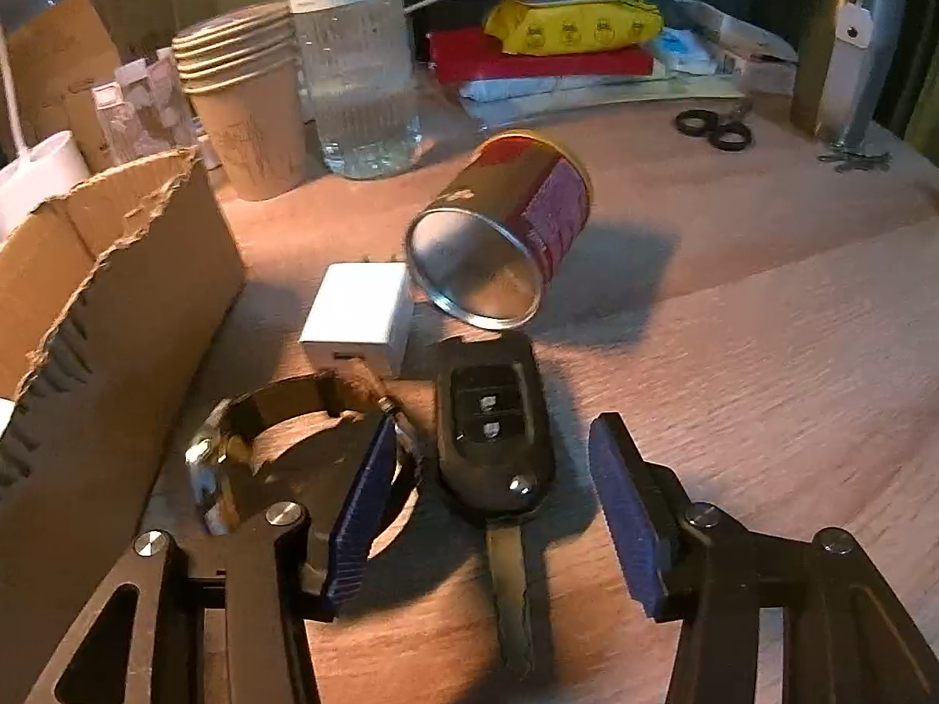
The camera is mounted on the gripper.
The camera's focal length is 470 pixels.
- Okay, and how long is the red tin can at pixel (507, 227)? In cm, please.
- 7.9 centimetres.
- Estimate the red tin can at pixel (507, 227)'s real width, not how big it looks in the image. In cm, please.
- 4.8 centimetres.
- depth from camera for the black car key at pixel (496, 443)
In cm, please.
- 12.8 centimetres.
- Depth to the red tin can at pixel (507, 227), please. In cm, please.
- 14.7 centimetres.
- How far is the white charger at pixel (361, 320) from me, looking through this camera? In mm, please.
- 162 millimetres.
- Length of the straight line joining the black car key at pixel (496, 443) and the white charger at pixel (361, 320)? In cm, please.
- 6.6 centimetres.
